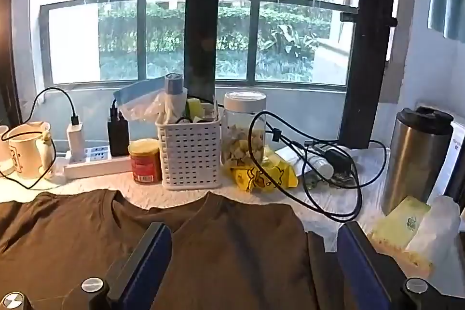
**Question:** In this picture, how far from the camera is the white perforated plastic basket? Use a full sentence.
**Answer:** From the look of it, the white perforated plastic basket is 44.1 centimeters from the camera.

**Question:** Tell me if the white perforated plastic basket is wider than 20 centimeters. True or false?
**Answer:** False.

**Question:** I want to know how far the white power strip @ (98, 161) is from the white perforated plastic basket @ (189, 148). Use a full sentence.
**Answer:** Measured in 3D, the distance from the white power strip @ (98, 161) to the white perforated plastic basket @ (189, 148) is 18.7 centimeters.

